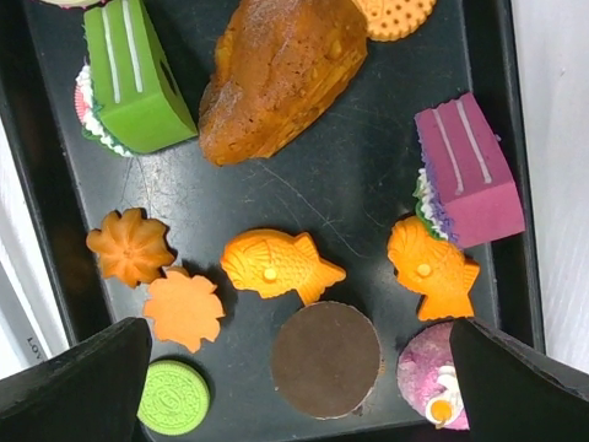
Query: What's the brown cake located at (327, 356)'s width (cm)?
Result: 5.3 cm.
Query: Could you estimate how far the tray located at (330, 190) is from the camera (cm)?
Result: 27.6 cm.
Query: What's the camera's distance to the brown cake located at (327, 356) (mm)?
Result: 261 mm.
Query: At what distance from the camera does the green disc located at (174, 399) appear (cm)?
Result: 29.7 cm.
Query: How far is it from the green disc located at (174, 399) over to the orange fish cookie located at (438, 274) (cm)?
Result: 16.0 cm.
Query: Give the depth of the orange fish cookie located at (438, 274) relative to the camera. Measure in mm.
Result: 266 mm.
